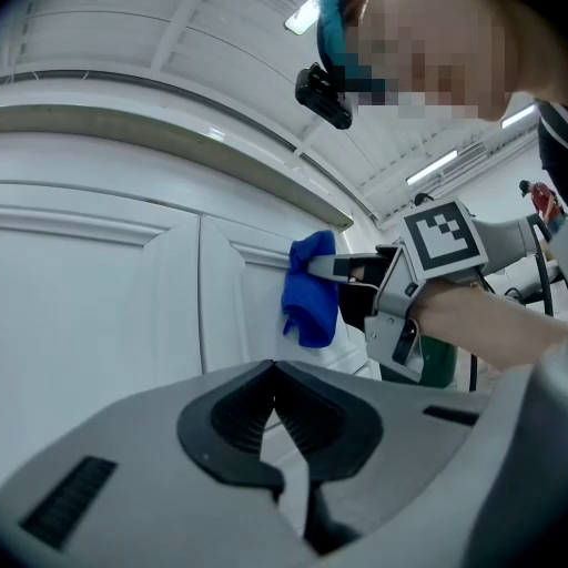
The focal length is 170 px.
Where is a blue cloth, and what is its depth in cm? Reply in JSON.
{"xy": [311, 298], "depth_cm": 19.1}
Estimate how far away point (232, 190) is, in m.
0.220
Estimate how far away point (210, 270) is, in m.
0.160
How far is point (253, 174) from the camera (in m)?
0.237
